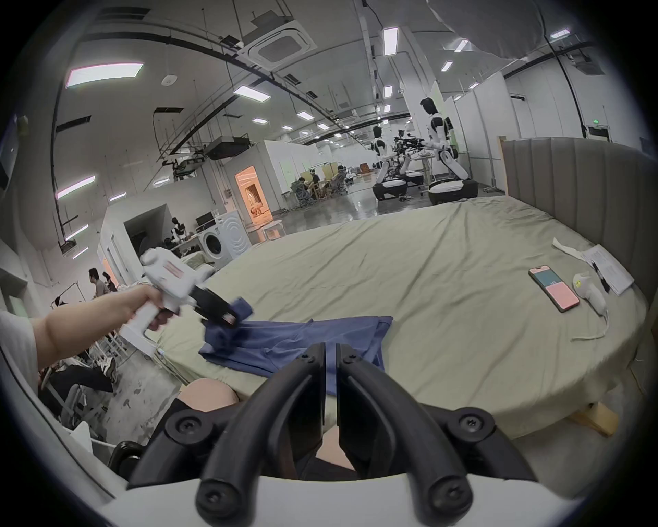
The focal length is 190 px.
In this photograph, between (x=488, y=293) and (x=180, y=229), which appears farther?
(x=180, y=229)

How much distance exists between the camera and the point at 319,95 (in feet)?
21.823

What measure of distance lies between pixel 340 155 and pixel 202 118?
5884 mm

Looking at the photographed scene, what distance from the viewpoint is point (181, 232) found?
487.0 cm

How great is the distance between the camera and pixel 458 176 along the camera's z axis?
2.103 meters

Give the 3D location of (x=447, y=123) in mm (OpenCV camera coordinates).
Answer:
(1521, -1786, 1765)

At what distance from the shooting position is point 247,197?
7.774 m

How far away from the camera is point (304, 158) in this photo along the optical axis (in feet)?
25.971

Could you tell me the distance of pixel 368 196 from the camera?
16.917 ft

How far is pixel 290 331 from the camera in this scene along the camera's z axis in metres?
0.438

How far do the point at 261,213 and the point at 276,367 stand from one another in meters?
8.586

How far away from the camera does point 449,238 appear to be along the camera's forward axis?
0.619 metres

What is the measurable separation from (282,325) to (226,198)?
8588 mm

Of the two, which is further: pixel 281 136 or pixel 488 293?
pixel 281 136

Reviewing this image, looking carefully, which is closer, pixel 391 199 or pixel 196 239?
pixel 196 239

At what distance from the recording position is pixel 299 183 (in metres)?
6.779

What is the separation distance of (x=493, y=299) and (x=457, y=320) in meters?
0.109

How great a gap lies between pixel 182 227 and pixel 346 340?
6571mm

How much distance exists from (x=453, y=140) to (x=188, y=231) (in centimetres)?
824.0

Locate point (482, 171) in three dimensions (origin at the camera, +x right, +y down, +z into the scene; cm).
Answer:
(290.0, -173.0, 265.6)

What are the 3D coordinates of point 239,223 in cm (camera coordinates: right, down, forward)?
(-151.8, -68.6, 307.6)

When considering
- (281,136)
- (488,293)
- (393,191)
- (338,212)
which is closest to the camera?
(488,293)

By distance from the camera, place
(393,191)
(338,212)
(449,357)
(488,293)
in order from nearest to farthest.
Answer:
(449,357) → (488,293) → (393,191) → (338,212)
